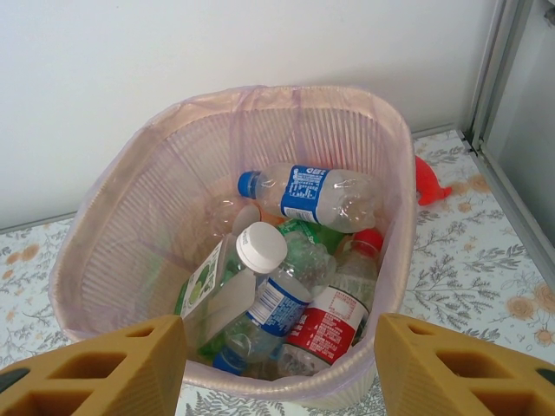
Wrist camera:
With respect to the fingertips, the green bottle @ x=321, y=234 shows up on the right side of the frame.
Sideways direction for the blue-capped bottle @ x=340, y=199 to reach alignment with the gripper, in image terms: left.
